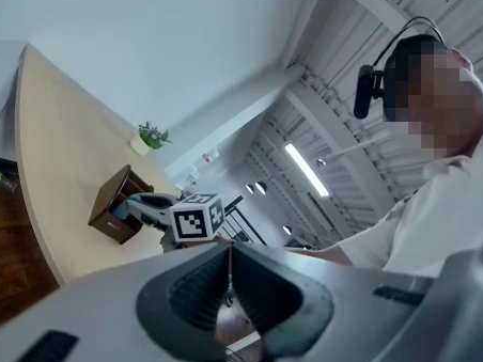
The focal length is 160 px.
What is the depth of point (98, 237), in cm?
27.3
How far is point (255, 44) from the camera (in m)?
1.265
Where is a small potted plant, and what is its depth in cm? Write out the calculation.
Location: (149, 139)
Edges: (143, 124), (154, 149)
Size in the image = √((154 − 143)² + (149 − 124)²) = 27 px
Real size ≈ 15.8 cm
Depth = focal length × real size / size in the image = 160 × 15.8 / 27 = 93.6 cm
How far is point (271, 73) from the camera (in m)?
1.873
